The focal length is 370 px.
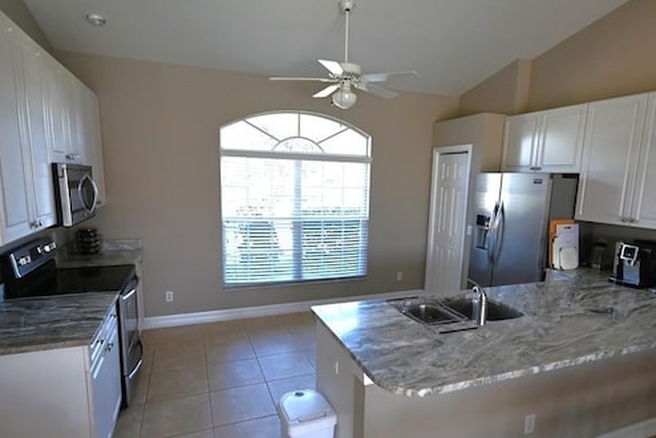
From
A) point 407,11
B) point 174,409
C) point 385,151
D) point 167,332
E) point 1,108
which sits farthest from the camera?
point 385,151

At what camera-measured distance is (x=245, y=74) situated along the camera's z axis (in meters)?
4.18

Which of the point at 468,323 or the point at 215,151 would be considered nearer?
the point at 468,323

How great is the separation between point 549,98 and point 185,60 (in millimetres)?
3854

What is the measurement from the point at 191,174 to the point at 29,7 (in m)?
1.80

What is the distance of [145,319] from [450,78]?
4.53 metres

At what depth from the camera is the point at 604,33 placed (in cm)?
356

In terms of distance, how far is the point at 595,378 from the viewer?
2164 mm

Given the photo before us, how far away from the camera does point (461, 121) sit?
453 centimetres

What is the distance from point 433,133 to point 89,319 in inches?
173

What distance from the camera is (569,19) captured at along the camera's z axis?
11.8ft

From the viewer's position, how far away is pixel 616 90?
3.43 m

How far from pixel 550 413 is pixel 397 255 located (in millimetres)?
3122

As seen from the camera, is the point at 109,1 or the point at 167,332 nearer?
the point at 109,1

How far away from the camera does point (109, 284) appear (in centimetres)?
263

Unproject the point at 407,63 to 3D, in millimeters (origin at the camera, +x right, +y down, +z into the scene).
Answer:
(850, -1668, 4086)

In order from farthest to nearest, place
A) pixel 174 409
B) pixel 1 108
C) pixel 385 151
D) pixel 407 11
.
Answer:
pixel 385 151 → pixel 407 11 → pixel 174 409 → pixel 1 108

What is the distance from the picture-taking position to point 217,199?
4.21 meters

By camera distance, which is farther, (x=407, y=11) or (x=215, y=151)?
(x=215, y=151)

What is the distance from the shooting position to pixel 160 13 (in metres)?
3.19

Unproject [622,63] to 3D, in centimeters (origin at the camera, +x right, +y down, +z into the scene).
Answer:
(266, -140, 341)

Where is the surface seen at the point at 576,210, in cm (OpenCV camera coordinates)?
(227, -7, 339)

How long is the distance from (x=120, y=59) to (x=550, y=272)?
451 cm
